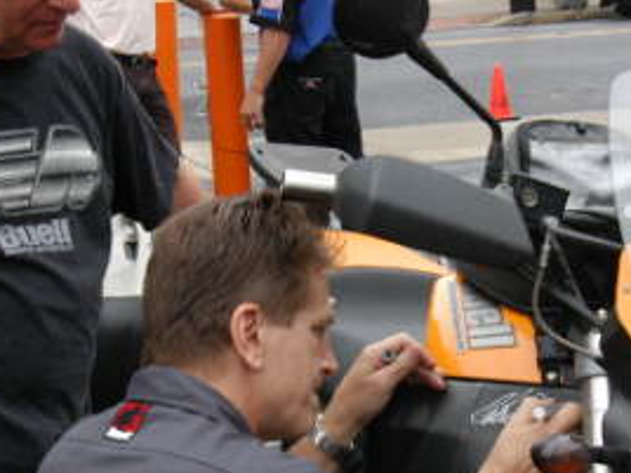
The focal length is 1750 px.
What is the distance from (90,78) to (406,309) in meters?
0.76

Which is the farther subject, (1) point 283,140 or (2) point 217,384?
(1) point 283,140

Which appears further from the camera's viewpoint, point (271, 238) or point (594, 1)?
point (594, 1)

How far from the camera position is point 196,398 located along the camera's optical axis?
2361 mm

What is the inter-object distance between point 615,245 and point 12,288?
1017 millimetres

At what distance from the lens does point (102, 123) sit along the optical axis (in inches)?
127

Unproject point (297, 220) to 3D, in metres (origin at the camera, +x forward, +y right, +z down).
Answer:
(2.49, -0.02, -0.02)

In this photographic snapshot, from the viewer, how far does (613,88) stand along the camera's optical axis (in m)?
3.16

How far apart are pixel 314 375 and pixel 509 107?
42.4 ft

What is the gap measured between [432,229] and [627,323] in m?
0.35

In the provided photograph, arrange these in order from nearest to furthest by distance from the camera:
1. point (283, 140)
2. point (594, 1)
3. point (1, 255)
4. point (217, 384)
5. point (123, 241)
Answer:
point (217, 384) < point (1, 255) < point (123, 241) < point (283, 140) < point (594, 1)

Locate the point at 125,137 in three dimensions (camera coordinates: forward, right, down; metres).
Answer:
(3.30, -0.35, -0.18)

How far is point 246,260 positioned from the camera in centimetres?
240

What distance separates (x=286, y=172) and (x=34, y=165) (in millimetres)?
453

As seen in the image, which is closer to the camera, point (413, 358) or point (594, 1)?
point (413, 358)

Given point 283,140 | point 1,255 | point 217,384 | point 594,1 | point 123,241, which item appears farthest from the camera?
point 594,1

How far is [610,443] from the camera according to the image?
2.69m

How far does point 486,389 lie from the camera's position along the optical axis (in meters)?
3.11

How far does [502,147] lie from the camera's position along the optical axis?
339 cm

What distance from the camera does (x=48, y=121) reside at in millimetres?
3025

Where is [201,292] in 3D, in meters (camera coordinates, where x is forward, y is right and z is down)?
(2.42, -0.16, 0.08)

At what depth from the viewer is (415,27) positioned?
3.31 metres

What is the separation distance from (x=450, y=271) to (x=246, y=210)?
1145 mm
